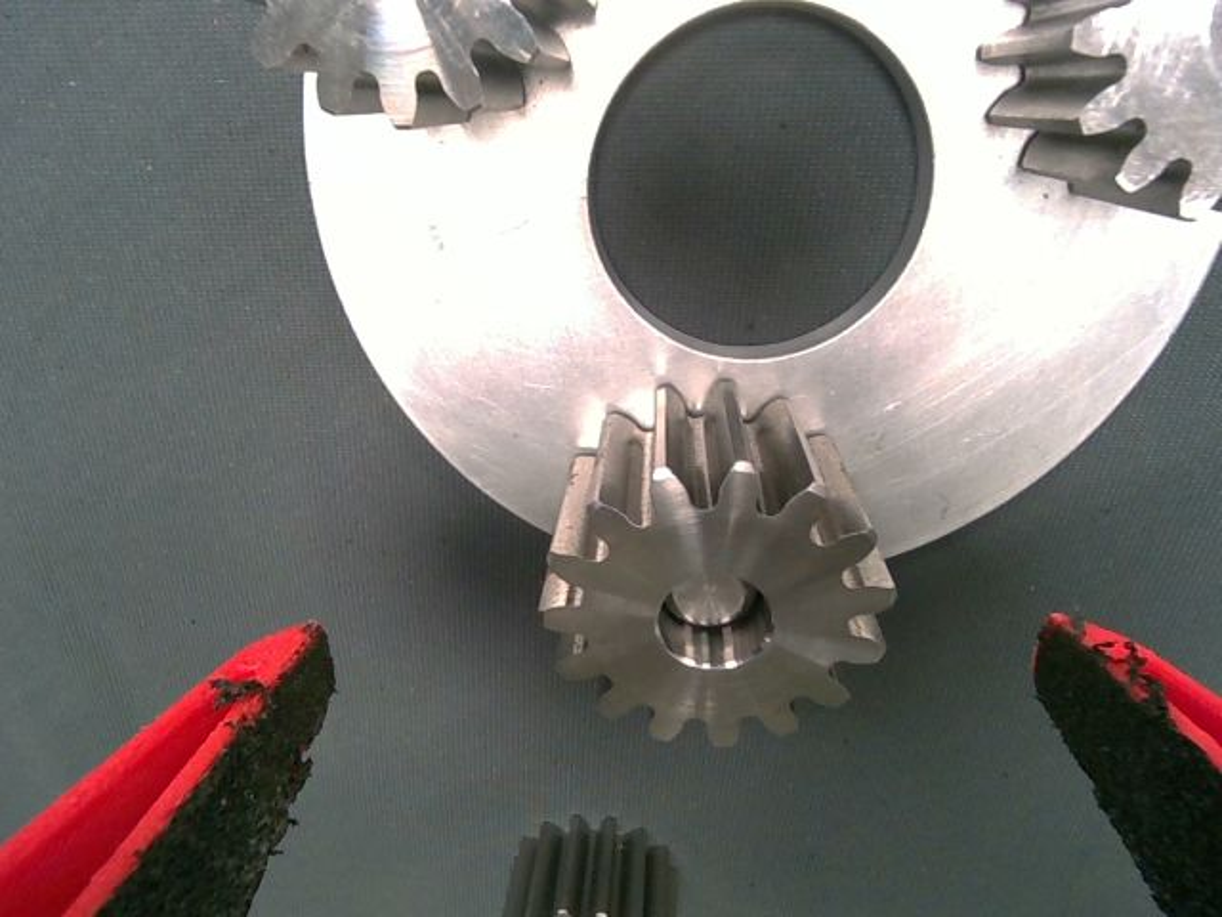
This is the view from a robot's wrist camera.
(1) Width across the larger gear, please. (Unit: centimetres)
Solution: 4.8 centimeters
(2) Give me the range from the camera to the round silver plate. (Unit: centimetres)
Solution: 12.3 centimeters
